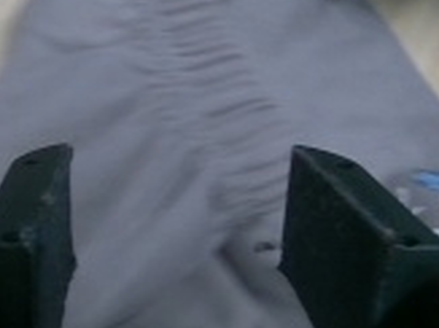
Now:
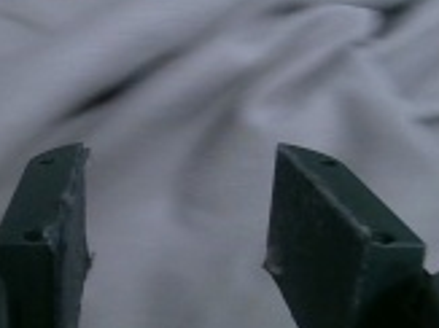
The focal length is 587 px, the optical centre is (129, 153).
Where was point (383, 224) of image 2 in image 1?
on the gripper
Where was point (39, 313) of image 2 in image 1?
on the gripper
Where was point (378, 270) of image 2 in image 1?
on the gripper
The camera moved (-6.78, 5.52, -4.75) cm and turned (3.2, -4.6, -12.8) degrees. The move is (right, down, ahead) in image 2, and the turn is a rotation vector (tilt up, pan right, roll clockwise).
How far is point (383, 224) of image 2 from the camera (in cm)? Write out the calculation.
Same point in image 1: it moves with the camera, so can't triangulate
Depth ~ 7.7 cm
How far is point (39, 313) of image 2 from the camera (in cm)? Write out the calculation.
Same point in image 1: it moves with the camera, so can't triangulate
Depth ~ 7.5 cm
